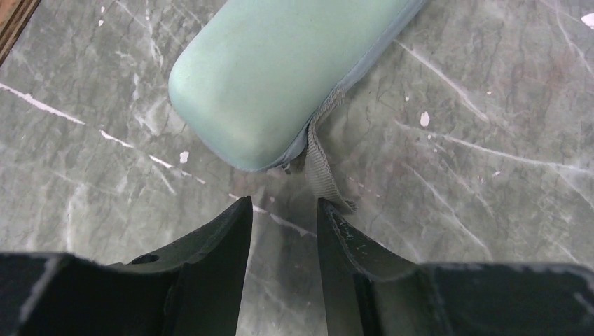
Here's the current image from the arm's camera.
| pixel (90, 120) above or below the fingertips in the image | above |
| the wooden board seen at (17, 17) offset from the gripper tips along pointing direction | 5.4 inches |
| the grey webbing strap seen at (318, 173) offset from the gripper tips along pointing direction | 0.7 inches |
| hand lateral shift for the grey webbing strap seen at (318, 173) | 0.7 inches right |
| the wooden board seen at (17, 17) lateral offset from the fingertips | 7.7 inches left |
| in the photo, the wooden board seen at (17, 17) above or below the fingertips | above |
